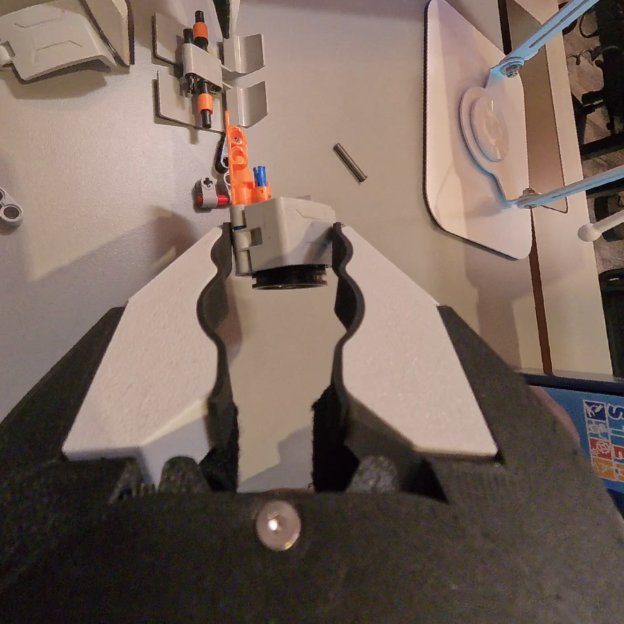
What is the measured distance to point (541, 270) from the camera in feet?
1.366

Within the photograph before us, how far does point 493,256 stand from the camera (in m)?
0.359

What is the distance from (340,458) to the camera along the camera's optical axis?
0.226m

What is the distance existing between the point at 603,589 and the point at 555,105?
581 mm

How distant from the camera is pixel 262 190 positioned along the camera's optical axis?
0.140 meters

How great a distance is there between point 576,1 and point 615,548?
1.299ft

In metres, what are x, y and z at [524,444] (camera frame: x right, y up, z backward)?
(0.035, -0.021, -0.070)

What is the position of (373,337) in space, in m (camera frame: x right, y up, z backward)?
(0.013, -0.005, -0.087)

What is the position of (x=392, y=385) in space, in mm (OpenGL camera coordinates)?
(15, -13, -77)

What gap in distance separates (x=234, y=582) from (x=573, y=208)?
1.862ft

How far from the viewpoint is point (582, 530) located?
6.1 cm

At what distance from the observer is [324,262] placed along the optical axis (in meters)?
0.142

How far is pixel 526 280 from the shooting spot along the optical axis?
15.47 inches

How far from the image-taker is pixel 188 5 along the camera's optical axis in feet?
0.597

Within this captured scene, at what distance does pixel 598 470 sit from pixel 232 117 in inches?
12.65

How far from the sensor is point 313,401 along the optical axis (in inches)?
8.92

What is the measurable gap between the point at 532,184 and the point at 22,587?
1.617ft
